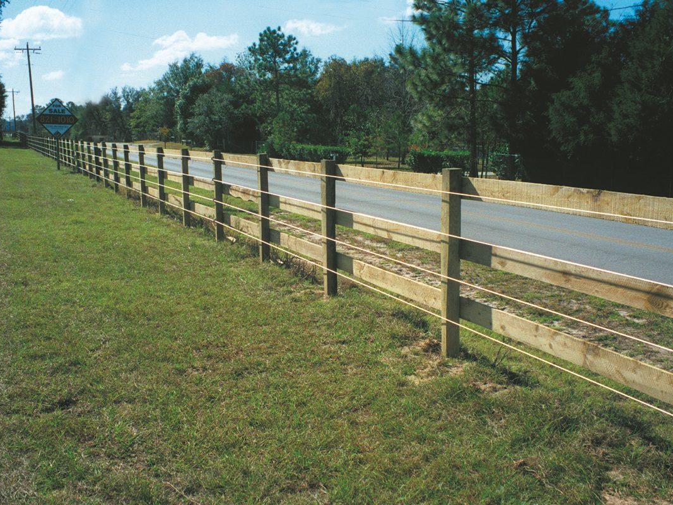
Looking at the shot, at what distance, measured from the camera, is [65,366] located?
183 inches

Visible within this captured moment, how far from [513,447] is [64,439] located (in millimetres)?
2692

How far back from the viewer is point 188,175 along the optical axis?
10.9m

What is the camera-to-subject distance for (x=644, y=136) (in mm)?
20026

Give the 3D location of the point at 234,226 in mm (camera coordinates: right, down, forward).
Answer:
(-1599, -412, 9319)

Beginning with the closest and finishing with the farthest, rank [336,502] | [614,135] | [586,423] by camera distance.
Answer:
[336,502] → [586,423] → [614,135]

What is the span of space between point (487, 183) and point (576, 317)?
7.38 feet

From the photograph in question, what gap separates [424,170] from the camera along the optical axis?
111 feet

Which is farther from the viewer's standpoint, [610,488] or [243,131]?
[243,131]

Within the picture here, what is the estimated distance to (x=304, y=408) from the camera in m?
3.98

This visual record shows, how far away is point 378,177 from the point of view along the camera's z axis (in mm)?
5572

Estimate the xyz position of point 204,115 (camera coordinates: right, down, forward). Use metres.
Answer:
(-13.37, -13.78, 59.69)

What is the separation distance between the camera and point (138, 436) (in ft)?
11.9

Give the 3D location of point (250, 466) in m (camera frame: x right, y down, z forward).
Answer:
(-0.48, 1.20, 3.31)

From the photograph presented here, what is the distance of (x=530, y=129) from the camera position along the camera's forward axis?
25.8m

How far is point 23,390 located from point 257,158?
15.2 feet

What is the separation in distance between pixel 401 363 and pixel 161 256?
198 inches

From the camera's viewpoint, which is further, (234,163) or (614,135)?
(614,135)

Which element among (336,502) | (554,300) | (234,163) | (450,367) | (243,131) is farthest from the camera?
(243,131)

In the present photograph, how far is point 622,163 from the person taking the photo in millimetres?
22442

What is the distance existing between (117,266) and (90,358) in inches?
133

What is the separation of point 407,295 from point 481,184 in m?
1.37

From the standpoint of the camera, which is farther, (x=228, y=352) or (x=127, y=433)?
(x=228, y=352)
